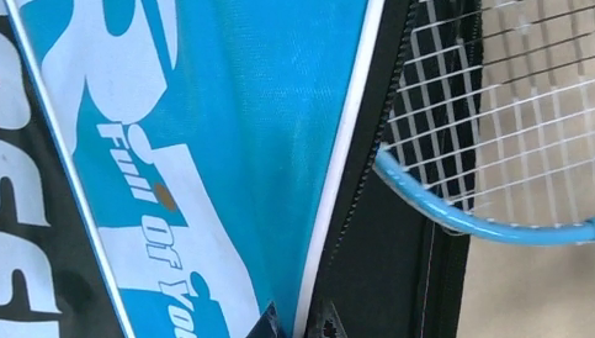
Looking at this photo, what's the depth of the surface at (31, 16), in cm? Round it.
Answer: Somewhere near 21cm.
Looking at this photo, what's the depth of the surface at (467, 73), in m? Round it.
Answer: 0.26m, roughly.
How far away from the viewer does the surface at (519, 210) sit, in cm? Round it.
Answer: 28cm, roughly.
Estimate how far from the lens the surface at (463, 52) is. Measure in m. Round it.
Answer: Close to 0.26m.
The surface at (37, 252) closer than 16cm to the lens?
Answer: no
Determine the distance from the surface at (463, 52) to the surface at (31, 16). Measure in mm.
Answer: Just about 186mm.
